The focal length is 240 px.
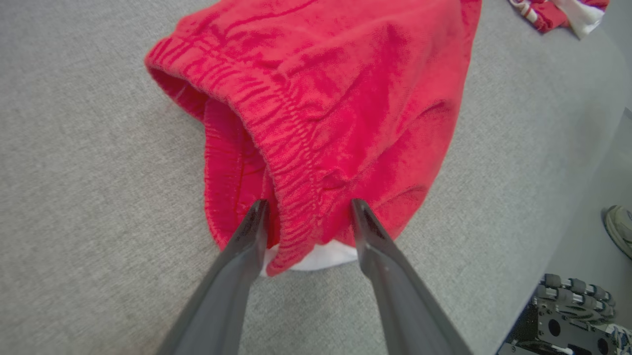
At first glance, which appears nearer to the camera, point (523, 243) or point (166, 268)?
point (166, 268)

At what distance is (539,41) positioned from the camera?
0.814 ft

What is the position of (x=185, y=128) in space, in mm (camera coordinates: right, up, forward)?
(-70, 32, 130)

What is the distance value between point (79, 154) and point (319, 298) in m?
0.139

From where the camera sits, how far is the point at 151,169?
0.119 m

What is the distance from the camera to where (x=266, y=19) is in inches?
3.65

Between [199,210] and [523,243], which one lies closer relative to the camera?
[199,210]

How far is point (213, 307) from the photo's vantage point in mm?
61

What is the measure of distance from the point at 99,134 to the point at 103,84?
3.4 cm

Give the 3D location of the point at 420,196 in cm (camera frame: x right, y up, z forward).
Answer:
(5.6, -0.5, 13.0)

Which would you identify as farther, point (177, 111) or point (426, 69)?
point (177, 111)

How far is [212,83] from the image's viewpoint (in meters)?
0.080

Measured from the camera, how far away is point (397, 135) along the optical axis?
0.346 ft

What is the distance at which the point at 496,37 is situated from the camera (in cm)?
22.6

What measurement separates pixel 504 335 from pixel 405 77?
0.155 metres

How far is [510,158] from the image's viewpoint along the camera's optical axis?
0.590ft

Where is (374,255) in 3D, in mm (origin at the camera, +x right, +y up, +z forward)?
(19, -21, 77)

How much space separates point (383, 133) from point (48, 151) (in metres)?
0.162

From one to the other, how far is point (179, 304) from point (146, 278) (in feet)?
0.060

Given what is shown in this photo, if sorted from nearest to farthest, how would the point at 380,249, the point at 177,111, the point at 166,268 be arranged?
the point at 380,249 → the point at 166,268 → the point at 177,111

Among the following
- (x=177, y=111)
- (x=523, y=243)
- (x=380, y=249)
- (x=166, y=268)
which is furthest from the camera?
(x=523, y=243)

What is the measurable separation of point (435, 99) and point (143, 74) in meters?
0.160

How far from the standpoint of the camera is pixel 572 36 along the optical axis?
0.926 ft
